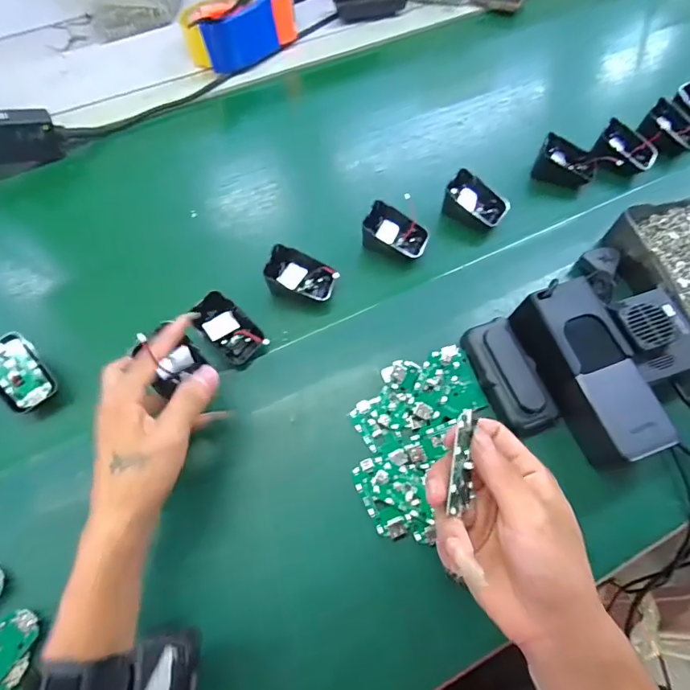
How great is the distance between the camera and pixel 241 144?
70.1cm

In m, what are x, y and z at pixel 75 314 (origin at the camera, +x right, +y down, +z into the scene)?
(-0.368, -0.042, 0.608)

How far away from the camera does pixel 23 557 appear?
36.1 centimetres

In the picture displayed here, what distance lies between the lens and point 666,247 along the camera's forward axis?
0.451 meters

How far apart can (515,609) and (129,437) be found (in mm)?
264

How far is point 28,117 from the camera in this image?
52.1 centimetres

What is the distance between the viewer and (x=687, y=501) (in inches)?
14.91

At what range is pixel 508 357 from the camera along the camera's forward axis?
0.401 m

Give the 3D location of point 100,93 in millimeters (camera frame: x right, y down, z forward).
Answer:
(-342, -351, 622)

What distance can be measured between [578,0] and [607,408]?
0.867 meters

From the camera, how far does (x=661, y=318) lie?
1.268 feet

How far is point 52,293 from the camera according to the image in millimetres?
588

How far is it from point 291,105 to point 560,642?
0.747 meters

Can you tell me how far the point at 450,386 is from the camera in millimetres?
403

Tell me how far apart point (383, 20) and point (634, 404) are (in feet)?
2.168

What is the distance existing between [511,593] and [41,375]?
0.415 m

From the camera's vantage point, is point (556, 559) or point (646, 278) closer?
point (556, 559)

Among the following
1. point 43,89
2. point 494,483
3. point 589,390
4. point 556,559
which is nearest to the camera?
point 556,559

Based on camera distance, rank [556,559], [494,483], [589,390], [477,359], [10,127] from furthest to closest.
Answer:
[10,127]
[477,359]
[589,390]
[494,483]
[556,559]

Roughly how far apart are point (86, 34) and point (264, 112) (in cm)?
30.3

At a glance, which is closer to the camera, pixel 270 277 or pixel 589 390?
pixel 589 390

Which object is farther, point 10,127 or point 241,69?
point 241,69

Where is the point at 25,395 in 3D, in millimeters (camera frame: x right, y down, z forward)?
(-287, 45, 400)
